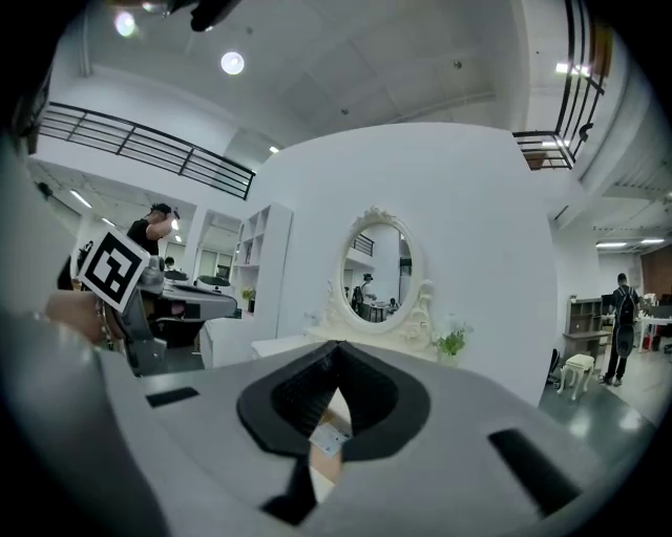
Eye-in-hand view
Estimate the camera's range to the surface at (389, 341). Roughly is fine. 73 centimeters.
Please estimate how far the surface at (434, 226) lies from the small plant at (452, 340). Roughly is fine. 55 centimeters.
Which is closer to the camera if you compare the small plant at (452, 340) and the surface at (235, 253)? The small plant at (452, 340).
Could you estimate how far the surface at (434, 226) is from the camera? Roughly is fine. 73 centimeters.
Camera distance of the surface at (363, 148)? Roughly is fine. 116 centimeters.
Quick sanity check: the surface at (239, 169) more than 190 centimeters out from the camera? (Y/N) Y.
